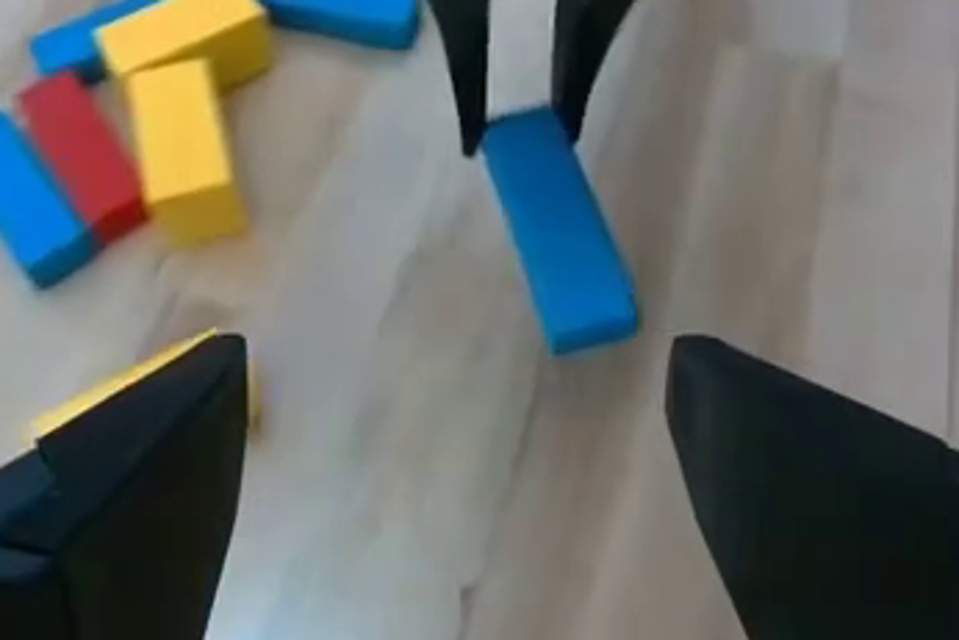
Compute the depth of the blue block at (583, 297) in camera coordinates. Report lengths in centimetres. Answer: Roughly 23.8cm.
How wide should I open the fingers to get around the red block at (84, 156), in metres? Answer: Best guess: 0.026m.
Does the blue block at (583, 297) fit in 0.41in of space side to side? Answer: No
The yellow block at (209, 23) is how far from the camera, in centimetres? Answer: Looks like 34.2cm.
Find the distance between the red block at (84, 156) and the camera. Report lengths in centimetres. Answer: 33.0cm.
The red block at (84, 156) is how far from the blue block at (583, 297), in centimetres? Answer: Best guess: 19.2cm.
